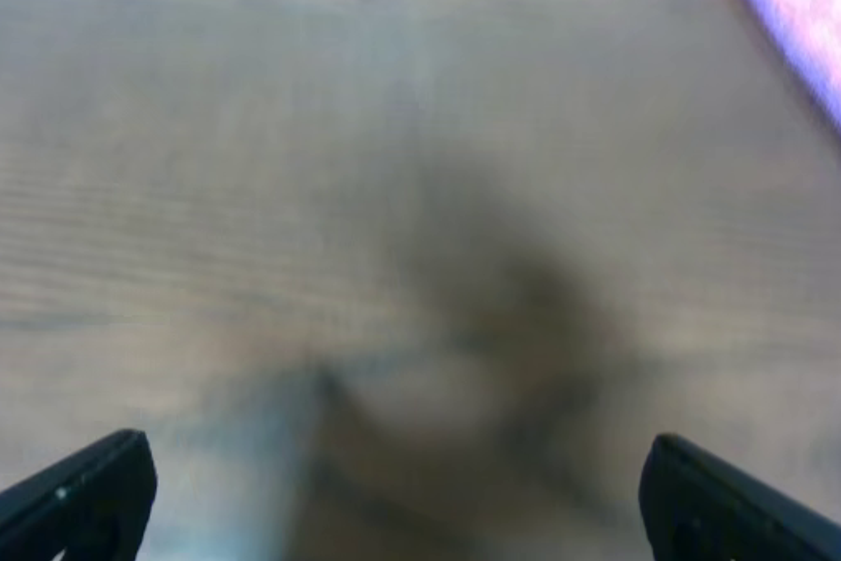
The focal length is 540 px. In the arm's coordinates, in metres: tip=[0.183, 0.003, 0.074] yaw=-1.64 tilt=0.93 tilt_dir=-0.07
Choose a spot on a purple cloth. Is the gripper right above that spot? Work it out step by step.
Purple cloth: pixel (836, 14)
Where the gripper would land: (388, 499)
Gap right in the image ~ 0.210 m
Gap up in the image ~ 0.209 m
Image right, in the arm's axes = (cos(yaw), sin(yaw)) = (cos(-1.64), sin(-1.64)) = (-0.069, -0.998)
Image up, in the arm's axes = (-sin(yaw), cos(yaw)) = (0.998, -0.069)
Move = gap right * image right + gap up * image up = 0.210 * (-0.069, -0.998) + 0.209 * (0.998, -0.069) = (0.194, -0.224) m
Goal = tip + move = (0.183, 0.003) + (0.194, -0.224) = (0.377, -0.221) m
Distance to move = sqrt(0.194**2 + (-0.224)**2) = 0.296 m
Lined up (within 0.02 m)? 0.296 >= 0.02, so no
